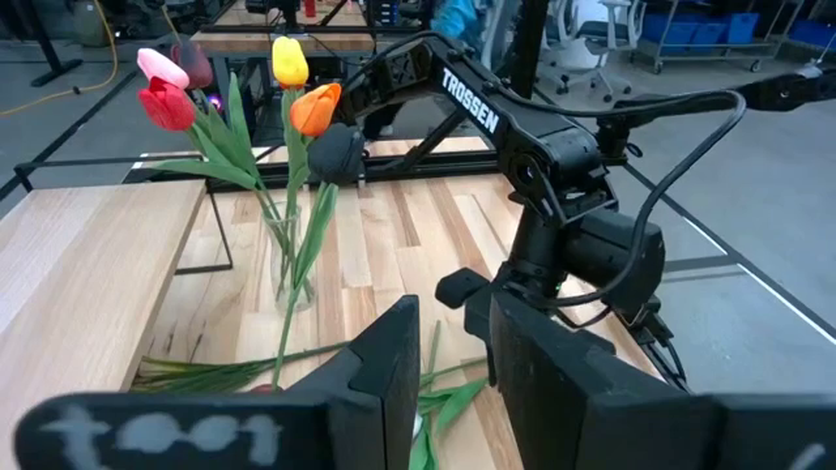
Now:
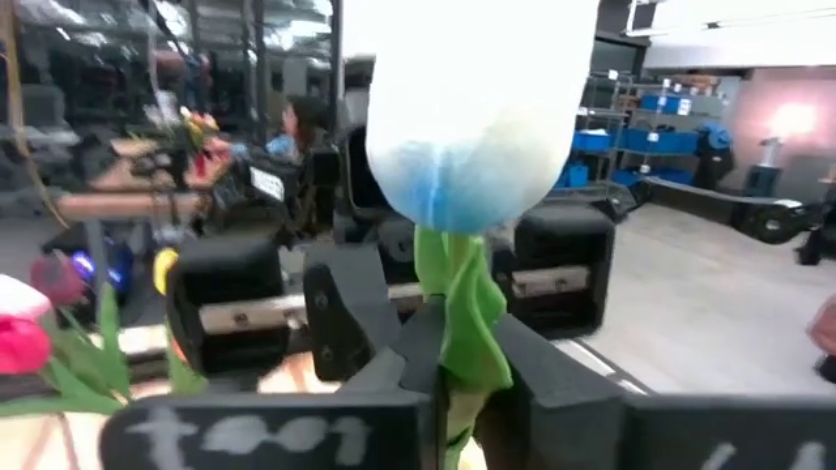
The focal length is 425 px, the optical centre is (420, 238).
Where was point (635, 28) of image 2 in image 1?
out of view
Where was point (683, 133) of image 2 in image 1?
out of view
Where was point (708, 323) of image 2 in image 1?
out of view
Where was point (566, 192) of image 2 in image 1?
[719, 50]
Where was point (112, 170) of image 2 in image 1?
[231, 6]
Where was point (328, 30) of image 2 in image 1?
out of view
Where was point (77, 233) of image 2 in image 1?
hidden
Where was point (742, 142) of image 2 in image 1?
out of view
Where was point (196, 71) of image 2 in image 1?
out of view
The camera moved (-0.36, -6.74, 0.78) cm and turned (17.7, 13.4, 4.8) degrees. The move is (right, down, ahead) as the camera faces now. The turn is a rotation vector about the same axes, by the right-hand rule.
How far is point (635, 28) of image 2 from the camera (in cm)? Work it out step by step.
Match in image 1: out of view, so can't triangulate
Depth by eye ≈ 557.4 cm
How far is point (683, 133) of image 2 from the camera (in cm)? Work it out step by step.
Match in image 1: out of view, so can't triangulate
Depth by eye ≈ 551.1 cm
